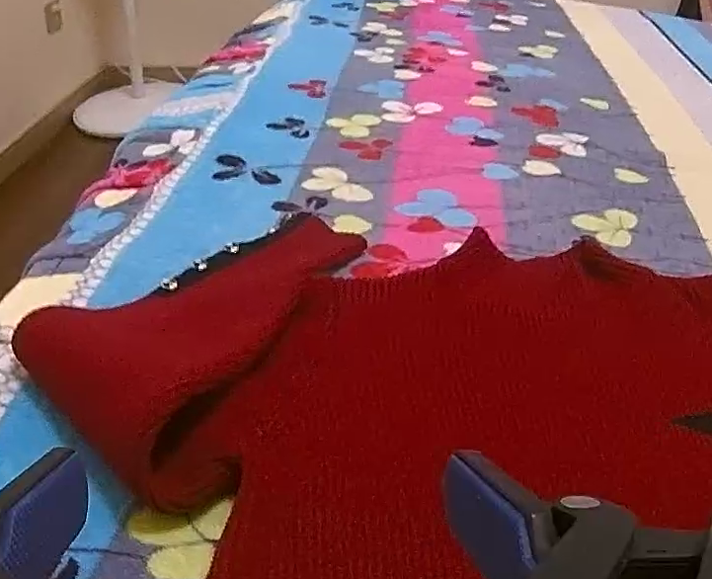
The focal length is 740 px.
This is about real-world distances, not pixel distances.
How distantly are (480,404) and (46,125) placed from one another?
1824 millimetres

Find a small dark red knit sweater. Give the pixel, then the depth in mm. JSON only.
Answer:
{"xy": [490, 375], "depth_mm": 477}

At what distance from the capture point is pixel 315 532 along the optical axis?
36.3 centimetres

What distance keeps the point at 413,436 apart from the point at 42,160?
5.728ft

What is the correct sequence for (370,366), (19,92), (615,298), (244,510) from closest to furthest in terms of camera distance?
(244,510) → (370,366) → (615,298) → (19,92)

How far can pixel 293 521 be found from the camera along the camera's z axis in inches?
14.43

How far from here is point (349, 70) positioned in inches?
40.10

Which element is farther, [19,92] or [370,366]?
[19,92]

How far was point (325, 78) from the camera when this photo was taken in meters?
0.982

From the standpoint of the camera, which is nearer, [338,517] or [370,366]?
[338,517]

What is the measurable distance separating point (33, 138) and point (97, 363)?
1695 mm

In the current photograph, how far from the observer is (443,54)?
1.102 m

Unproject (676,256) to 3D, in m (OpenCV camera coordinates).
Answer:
(0.303, -0.030, 0.646)

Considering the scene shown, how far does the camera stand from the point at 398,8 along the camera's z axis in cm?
132.9

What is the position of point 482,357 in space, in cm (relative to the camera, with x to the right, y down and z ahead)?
(8.6, 4.6, 49.4)

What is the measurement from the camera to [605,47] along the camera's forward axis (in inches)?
47.31

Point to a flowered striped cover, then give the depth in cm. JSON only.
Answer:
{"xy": [490, 99], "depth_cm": 95.0}

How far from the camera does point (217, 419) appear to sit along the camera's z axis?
1.351ft

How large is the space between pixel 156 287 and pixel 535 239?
1.110 feet
